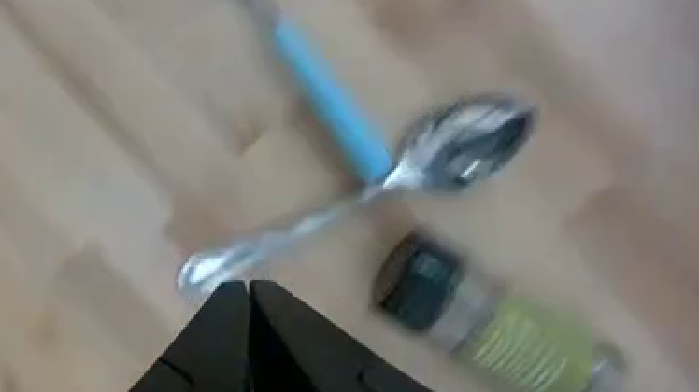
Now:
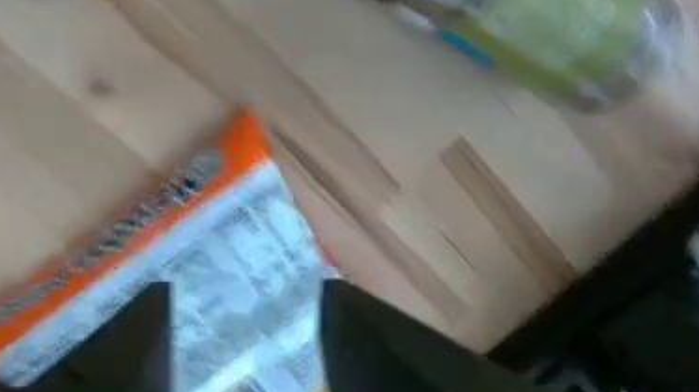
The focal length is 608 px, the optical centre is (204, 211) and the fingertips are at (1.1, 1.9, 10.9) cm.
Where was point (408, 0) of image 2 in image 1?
[429, 335]
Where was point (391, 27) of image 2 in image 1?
[427, 345]
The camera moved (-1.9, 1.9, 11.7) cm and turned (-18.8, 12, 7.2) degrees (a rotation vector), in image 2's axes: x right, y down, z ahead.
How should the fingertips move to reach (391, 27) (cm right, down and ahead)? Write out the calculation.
Same point in image 1: (427, 345)
Lens distortion: small
Without the rotation = (427, 345) rotated by (18.8, -12, -7.2) degrees = (290, 122)
Disparity in x = 290 - 391 = -101 px
Pixels from centre = 290 - 204 = 86 px
Depth = (focal length * move right - pixels from centre * move ahead) / disparity = (608 * (-1.9) - 86 * 11.7) / (-101) = (-1155.2 - 1006.2) / (-101) = -2161.4 / (-101) = 21.4 cm
Right of the camera = (x - centre x) * depth / focal length = (391 - 204) * 21.4 / 608 = 6.6 cm
Down from the camera = (y - centre y) * depth / focal length = (27 - 211) * 21.4 / 608 = -6.5 cm
Offset = (right, down, depth) - fingertips = (6.6, -6.5, 21.4) - (1.1, 1.9, 10.9) = (5.5, -8.4, 10.5) cm
Would the fingertips close on that exact spot? no
